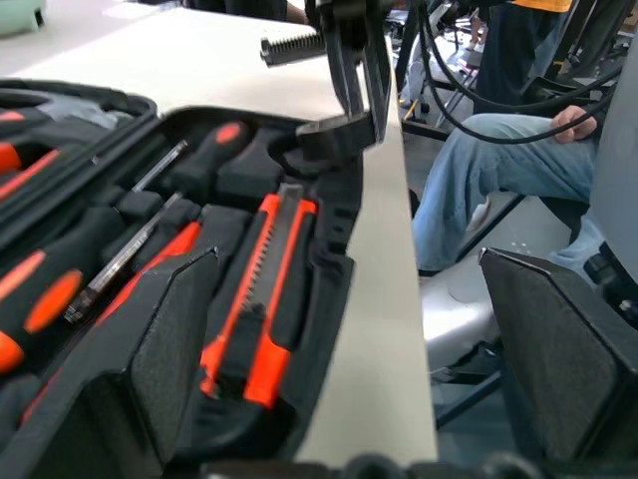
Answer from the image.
Depth check: which is nearer the camera, the seated person near x=497, y=160 or the spot at x=571, y=324? Reply in plain English. The spot at x=571, y=324 is closer to the camera.
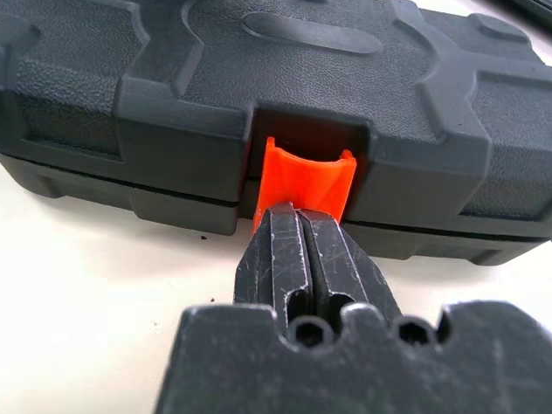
Depth check: which is nearer the camera, the spot at x=361, y=175 or the spot at x=355, y=246? Reply in plain English. The spot at x=355, y=246 is closer to the camera.
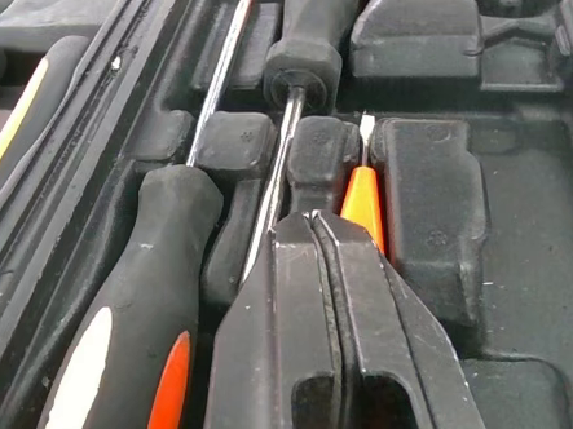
Depth check: which is nearer the camera, the slim orange tester screwdriver near x=361, y=199 or the spot at x=303, y=98? Reply in plain English. The slim orange tester screwdriver near x=361, y=199 is closer to the camera.
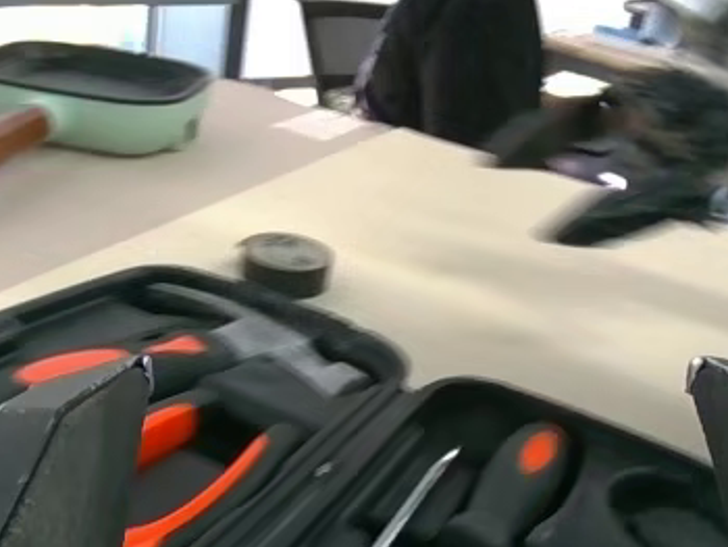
Depth check: which is nearer the camera, the spot at x=171, y=437 or the spot at x=204, y=500? Reply in plain English. The spot at x=204, y=500 is closer to the camera.
